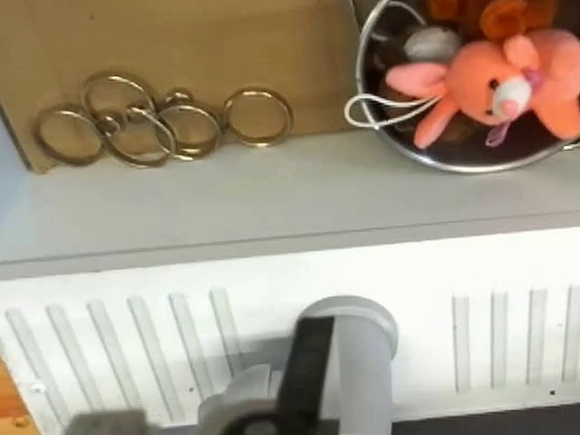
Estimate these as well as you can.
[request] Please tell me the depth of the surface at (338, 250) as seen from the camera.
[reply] Maybe 36.2 centimeters.
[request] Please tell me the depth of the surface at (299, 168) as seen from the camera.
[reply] Maybe 41.2 centimeters.
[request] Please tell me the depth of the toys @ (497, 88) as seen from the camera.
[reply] Maybe 34.6 centimeters.
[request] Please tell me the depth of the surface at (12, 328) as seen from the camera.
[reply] Maybe 39.9 centimeters.
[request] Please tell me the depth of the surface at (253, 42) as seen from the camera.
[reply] Maybe 40.4 centimeters.
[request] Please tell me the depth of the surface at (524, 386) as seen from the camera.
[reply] Maybe 40.3 centimeters.
